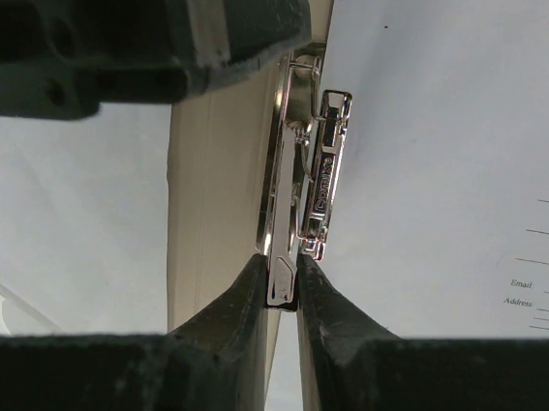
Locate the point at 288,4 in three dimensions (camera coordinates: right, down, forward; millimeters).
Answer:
(3, -51, 106)

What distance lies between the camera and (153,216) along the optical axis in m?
0.179

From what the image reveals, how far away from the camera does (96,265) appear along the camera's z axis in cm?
18.9

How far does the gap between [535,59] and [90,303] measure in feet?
0.689

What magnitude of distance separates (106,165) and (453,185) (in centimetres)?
14.1

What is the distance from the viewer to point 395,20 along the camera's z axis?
0.478 ft

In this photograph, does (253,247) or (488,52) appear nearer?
(488,52)

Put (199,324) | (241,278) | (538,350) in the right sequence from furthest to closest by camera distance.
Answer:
(241,278)
(199,324)
(538,350)

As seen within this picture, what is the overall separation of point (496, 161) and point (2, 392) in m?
0.169

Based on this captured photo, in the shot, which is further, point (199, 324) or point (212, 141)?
point (212, 141)

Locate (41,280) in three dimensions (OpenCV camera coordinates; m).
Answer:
(-0.108, 0.035, 0.194)

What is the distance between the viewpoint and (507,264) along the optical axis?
17.2 cm

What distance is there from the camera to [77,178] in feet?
0.580

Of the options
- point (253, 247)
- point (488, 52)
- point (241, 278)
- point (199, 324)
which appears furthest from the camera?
point (253, 247)

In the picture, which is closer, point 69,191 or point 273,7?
point 273,7

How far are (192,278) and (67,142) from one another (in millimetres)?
77

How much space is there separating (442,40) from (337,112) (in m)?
0.044

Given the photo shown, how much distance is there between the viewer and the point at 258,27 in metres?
0.092

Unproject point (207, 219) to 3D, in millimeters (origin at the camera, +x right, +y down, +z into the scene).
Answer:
(-27, 6, 172)

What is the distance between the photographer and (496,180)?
6.34 inches

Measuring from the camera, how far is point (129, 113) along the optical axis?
167 mm

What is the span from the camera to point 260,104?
0.155 meters
